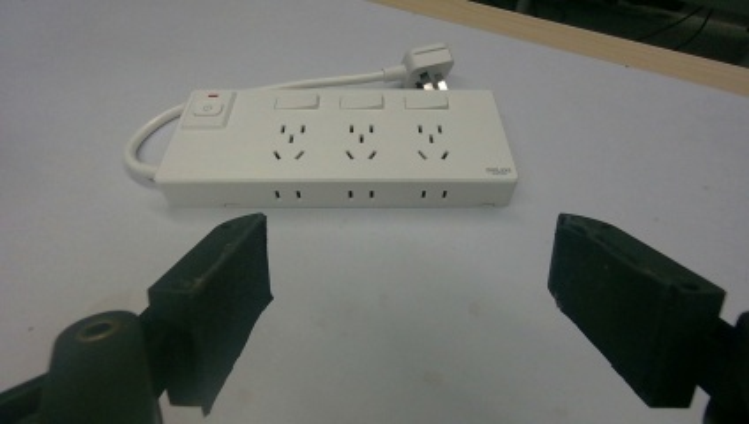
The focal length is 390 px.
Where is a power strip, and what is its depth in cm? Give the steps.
Pixel: (271, 147)
Edges: (168, 148), (507, 148)
Span in pixels = 507 - 168 = 339 px
Actual span: about 21.0 cm
Depth = focal length * actual span / span in pixels = 390 * 21.0 / 339 = 24.2 cm
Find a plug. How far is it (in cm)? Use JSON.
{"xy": [424, 66], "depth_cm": 28.0}
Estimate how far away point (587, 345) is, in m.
0.190
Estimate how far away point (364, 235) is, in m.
0.227
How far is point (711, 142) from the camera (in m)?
0.278
